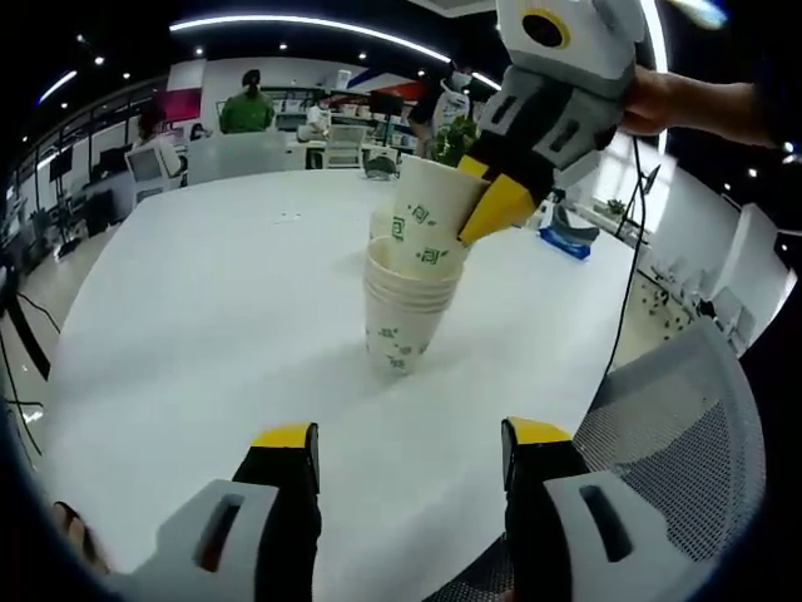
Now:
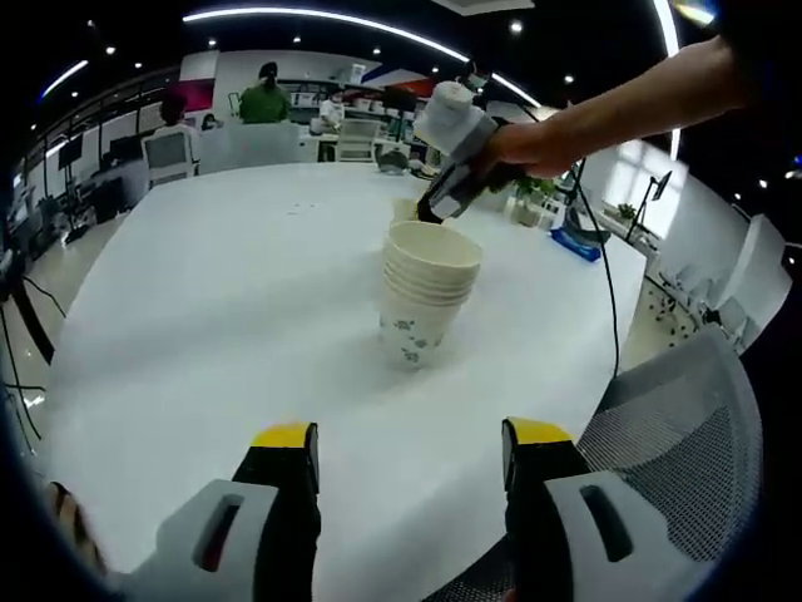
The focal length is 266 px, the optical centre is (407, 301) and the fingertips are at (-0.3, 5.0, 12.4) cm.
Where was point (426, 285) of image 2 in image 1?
[408, 294]
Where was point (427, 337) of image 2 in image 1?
[412, 345]
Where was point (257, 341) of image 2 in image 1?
[247, 351]
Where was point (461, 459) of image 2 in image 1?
[460, 464]
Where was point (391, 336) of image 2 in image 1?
[376, 344]
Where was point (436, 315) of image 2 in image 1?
[420, 322]
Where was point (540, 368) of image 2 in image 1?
[532, 368]
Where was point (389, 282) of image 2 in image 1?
[371, 292]
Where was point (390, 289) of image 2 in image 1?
[373, 298]
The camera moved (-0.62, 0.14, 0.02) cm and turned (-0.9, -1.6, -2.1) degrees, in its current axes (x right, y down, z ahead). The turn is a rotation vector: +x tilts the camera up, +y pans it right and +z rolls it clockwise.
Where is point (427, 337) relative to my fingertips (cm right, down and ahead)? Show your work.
Match in image 1: (412, 345)
Lens distortion: small
Corrected for the turn = (412, 345) rotated by (0.9, 1.6, 2.1) degrees = (418, 341)
Shift in x = 418 - 427 = -9 px, too small to triangulate
Depth ~ 21.6 cm
Right of the camera = (x - centre x) * depth / focal length = (427 - 407) * 21.6 / 266 = 1.6 cm
Down from the camera = (y - centre y) * depth / focal length = (337 - 301) * 21.6 / 266 = 2.9 cm
Offset = (right, down, depth) - fingertips = (1.6, 2.9, 21.6) - (-0.3, 5.0, 12.4) = (1.9, -2.1, 9.2) cm
Would closing now pinch that exact spot? no
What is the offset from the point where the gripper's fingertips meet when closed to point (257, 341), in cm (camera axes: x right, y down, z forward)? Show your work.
Match in image 1: (247, 351)
Lens distortion: too large to triangulate
Depth ~ 22.4 cm
Right of the camera ~ -14.4 cm
Down from the camera ~ 3.9 cm
Offset = (right, down, depth) - fingertips = (-14.4, 3.9, 22.4) - (-0.3, 5.0, 12.4) = (-14.1, -1.1, 10.0) cm
Would closing now pinch that exact spot? no
